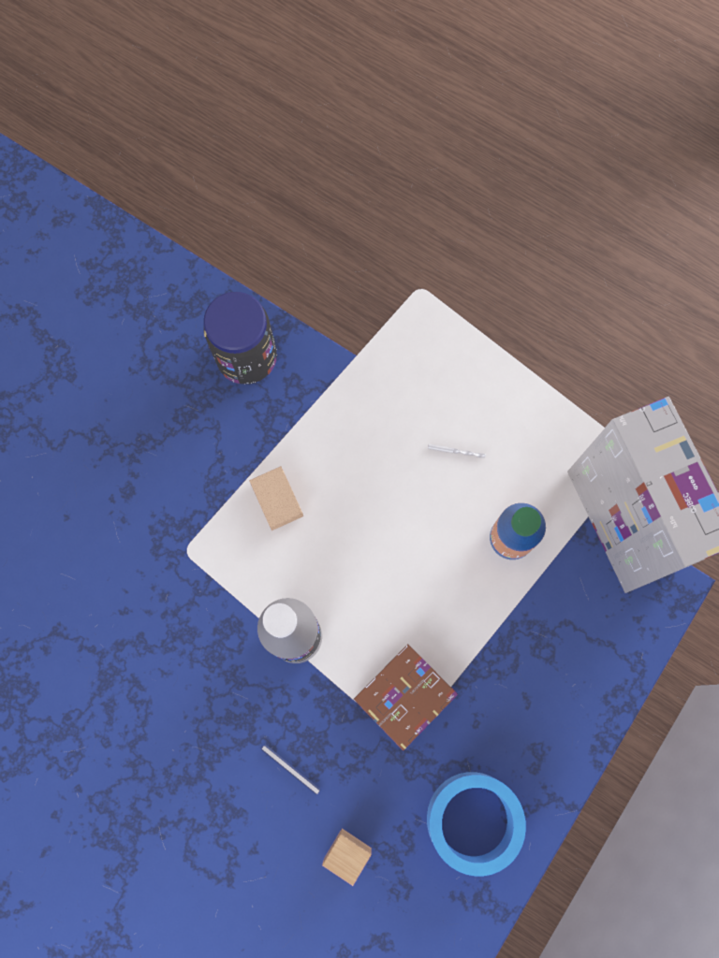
(1) Tell me the distance from the viewpoint to the box at 276,498.
A) 1.97 meters
B) 1.14 meters
Solution: B)
(2) How far is the box at 276,498 to the block at 346,857?
A) 0.70 meters
B) 0.40 meters
Solution: B)
(3) Which one is closer to the lens, the spot at 631,762 or the block at 346,857, in this image?
A) the spot at 631,762
B) the block at 346,857
Solution: B)
(4) depth of the spot at 112,462
A) 4.46 meters
B) 1.17 meters
C) 2.29 meters
D) 0.60 meters
Solution: B)
(5) Roughly how much farther back than the spot at 284,677 is the spot at 446,220?
A) 0.19 meters
B) 0.84 meters
C) 1.76 meters
D) 0.40 meters
Solution: B)
(6) Where along the depth axis is the spot at 227,77, counting from the camera?
A) 4.19 meters
B) 0.98 meters
C) 2.03 meters
Solution: C)
(7) So how far away from us is the spot at 288,302 in this picture?
A) 3.68 meters
B) 0.99 meters
C) 1.91 meters
Solution: C)
